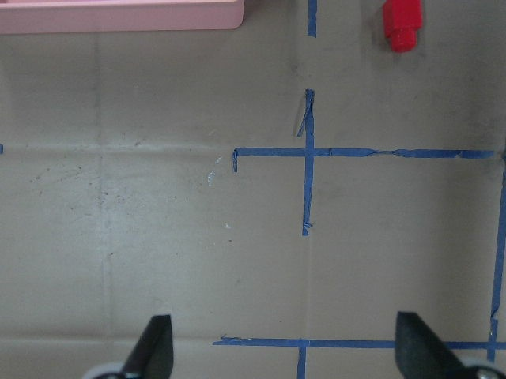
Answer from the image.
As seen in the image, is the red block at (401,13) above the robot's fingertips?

Yes.

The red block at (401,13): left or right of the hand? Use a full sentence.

To grasp the red block at (401,13), the jaws have to slide right.

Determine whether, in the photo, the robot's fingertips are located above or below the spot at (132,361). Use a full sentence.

The robot's fingertips appear above the spot at (132,361) in the photo.

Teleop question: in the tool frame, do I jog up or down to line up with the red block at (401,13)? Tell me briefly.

Move up.

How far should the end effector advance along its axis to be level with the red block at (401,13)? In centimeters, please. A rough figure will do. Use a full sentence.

The fingertips would draw even with the red block at (401,13) after a forward move of 25 centimeters.

